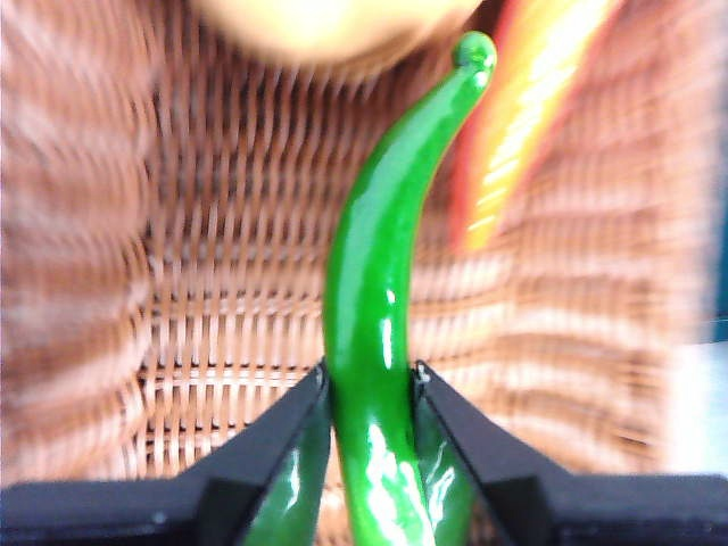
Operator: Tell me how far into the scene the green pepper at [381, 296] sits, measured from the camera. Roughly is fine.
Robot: 11 cm.
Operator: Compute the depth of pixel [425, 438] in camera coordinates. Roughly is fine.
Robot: 11 cm.
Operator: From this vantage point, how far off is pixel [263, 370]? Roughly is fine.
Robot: 18 cm.
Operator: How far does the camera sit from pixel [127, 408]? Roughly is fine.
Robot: 16 cm.
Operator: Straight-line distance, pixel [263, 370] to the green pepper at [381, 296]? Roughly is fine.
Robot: 8 cm.
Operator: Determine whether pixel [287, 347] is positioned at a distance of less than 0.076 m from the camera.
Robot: No.
